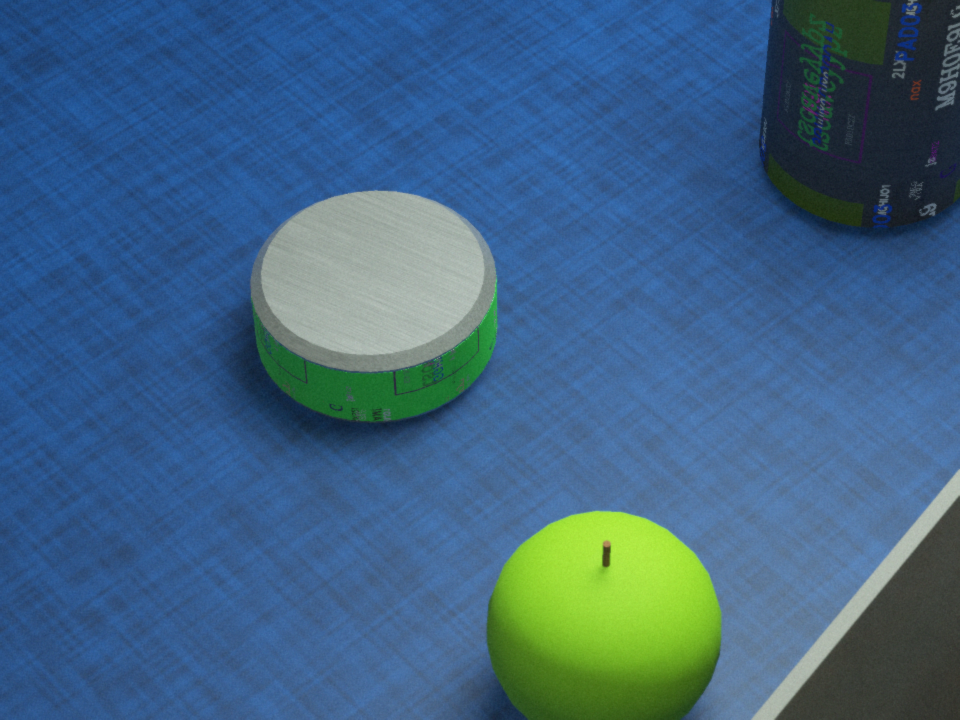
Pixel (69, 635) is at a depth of 844 millimetres.
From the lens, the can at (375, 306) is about 888 millimetres away.
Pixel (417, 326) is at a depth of 882 millimetres.
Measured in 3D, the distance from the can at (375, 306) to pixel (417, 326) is 17 millimetres.
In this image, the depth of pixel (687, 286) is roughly 939 millimetres.
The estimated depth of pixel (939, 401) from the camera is 902 millimetres.
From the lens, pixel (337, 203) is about 921 millimetres away.
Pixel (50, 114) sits 1003 millimetres from the camera.
